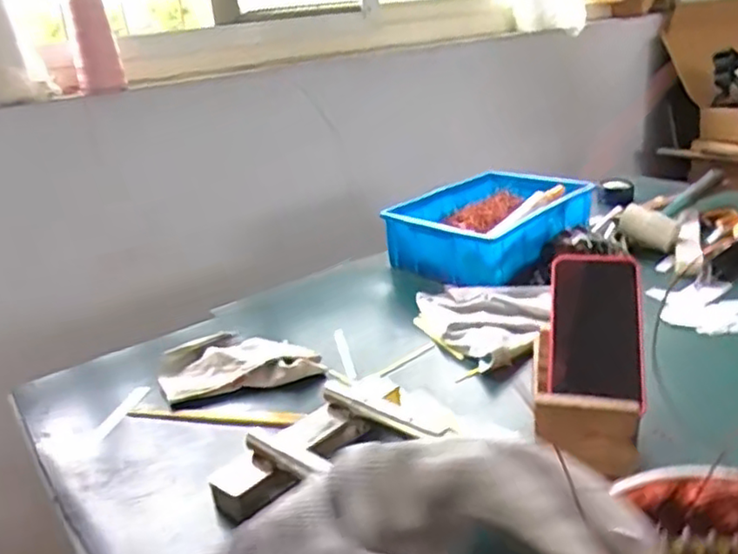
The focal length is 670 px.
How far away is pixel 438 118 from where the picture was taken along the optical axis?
173.2 cm

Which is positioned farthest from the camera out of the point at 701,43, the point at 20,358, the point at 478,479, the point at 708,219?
the point at 701,43

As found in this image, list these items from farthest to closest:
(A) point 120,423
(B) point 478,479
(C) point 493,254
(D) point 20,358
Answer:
(D) point 20,358 → (C) point 493,254 → (A) point 120,423 → (B) point 478,479

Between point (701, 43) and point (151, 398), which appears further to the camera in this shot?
point (701, 43)

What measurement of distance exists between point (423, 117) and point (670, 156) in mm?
705

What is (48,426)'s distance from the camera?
67.7 cm

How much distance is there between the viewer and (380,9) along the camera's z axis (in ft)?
4.98

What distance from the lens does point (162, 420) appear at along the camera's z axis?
0.66 m

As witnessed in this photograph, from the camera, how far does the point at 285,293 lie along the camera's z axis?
931mm

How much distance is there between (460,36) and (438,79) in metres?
0.11

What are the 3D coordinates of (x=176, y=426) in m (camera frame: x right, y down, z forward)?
(-0.188, 0.145, 0.650)

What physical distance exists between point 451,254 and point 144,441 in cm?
46.2

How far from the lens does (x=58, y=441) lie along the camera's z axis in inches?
25.54

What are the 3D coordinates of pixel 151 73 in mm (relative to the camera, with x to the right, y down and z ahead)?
(-369, -345, 1133)

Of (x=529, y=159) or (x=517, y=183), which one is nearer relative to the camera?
(x=517, y=183)

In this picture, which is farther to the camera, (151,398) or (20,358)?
(20,358)

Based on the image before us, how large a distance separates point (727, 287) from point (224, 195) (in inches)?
43.15

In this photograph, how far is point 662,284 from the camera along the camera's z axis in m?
0.91

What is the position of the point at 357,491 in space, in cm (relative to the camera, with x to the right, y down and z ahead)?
(-0.3, 5.9, 18.6)

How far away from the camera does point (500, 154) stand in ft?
6.26

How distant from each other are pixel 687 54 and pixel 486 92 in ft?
2.12

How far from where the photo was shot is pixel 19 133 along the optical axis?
3.329 ft

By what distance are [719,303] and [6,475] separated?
4.115 ft
